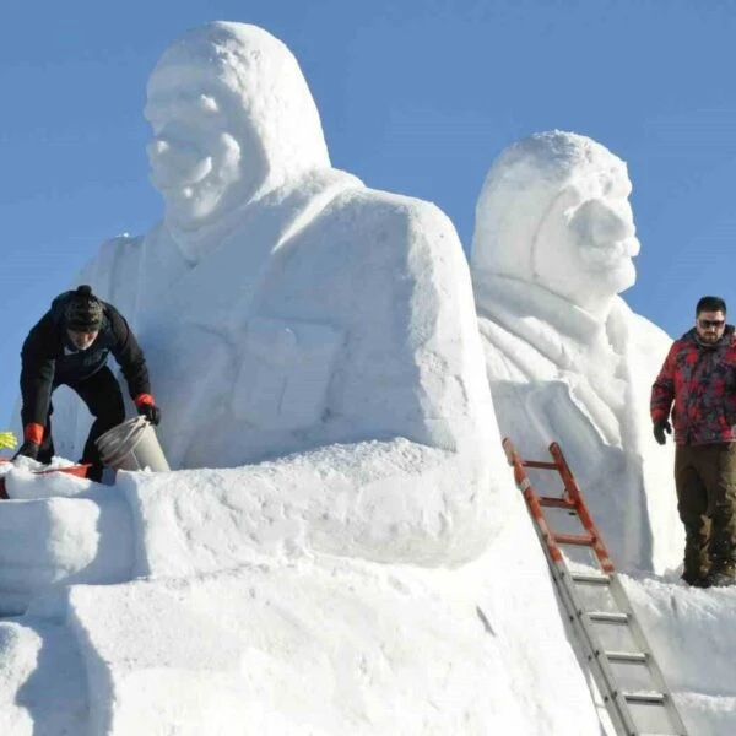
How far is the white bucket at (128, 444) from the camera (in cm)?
1338.4
